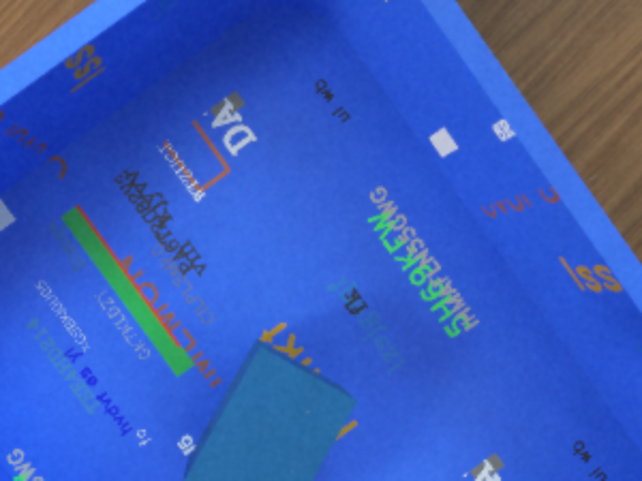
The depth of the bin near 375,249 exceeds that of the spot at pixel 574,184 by 0.05 m.
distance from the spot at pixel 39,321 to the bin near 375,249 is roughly 0.13 m
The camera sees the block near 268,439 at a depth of 0.20 m.
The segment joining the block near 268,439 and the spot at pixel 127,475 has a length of 0.06 m.
